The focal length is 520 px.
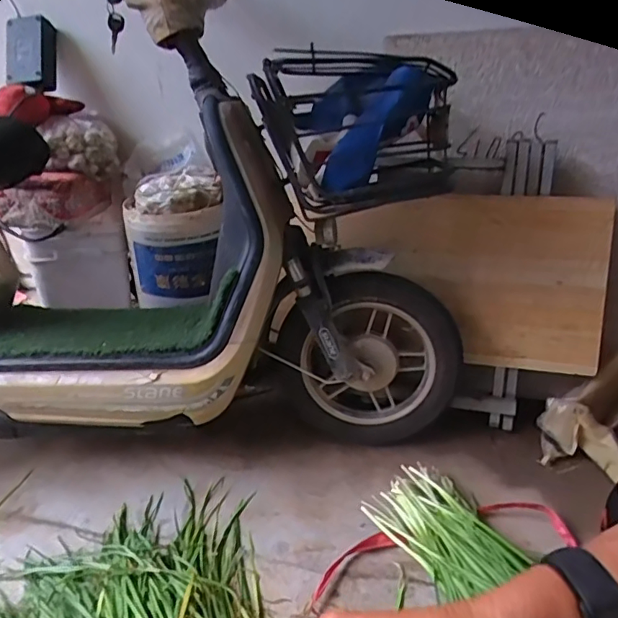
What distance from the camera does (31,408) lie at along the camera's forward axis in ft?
3.016

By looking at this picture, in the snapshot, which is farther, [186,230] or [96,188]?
[96,188]

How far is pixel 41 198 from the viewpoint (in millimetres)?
1132

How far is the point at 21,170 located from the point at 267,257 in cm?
48.4

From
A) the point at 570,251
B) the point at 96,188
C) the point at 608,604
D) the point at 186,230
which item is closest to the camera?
the point at 608,604

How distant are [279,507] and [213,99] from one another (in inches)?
28.37

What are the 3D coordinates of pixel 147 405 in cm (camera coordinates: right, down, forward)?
(-28.4, 17.0, 91.3)

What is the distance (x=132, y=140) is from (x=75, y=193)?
0.228 metres

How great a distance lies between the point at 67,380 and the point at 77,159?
542 millimetres

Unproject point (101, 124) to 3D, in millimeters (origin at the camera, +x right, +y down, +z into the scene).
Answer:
(-483, -428, 1206)

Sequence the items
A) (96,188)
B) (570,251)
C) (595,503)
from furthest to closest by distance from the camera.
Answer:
(96,188) → (570,251) → (595,503)

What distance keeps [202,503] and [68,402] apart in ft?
0.997

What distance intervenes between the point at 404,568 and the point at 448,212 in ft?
2.129

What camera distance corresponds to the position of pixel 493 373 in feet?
3.647

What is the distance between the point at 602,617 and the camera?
9.90 inches

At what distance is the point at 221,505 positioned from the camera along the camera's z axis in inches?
37.70

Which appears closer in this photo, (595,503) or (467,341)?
(595,503)

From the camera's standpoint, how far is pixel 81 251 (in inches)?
48.72

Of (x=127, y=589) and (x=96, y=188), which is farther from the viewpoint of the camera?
(x=96, y=188)

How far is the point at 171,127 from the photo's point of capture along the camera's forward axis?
126.5 centimetres

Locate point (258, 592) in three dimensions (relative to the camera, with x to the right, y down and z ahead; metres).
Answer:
(-0.078, 0.443, 0.812)

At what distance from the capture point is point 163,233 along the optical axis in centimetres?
114.1

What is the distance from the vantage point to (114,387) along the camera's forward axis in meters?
0.905
